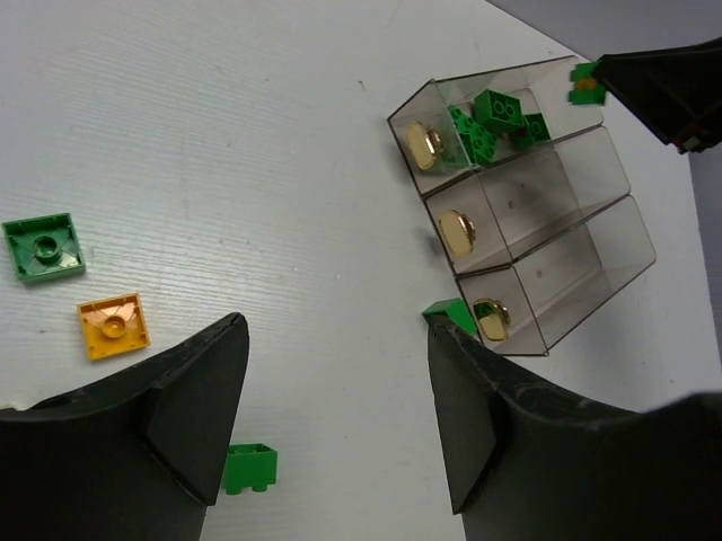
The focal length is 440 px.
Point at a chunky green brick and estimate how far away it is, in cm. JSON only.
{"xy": [43, 247], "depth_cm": 24.4}
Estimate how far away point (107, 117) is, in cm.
28.5
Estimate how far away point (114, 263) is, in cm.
27.2
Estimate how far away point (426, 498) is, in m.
0.350
